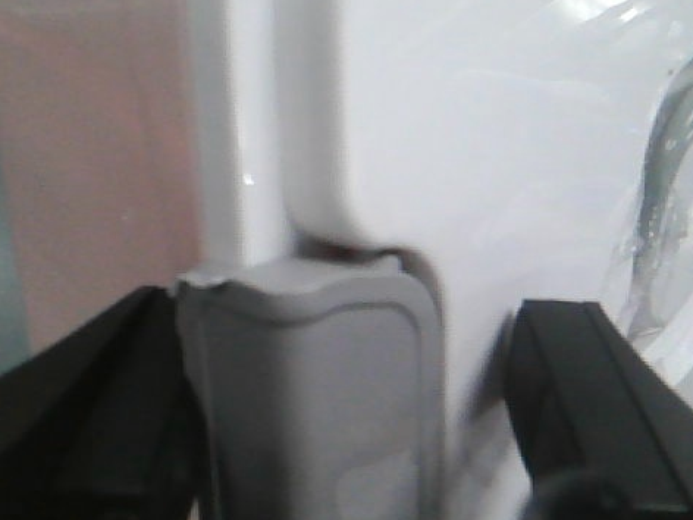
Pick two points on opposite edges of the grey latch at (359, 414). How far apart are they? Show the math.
Actual span: about 3.2 cm
Edges: (204, 422), (444, 411)
Span in the image = sqrt((444 - 204)^2 + (422 - 411)^2) = 240 px
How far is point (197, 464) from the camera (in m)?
0.09
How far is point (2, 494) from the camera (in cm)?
6.6
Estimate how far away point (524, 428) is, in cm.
10.2
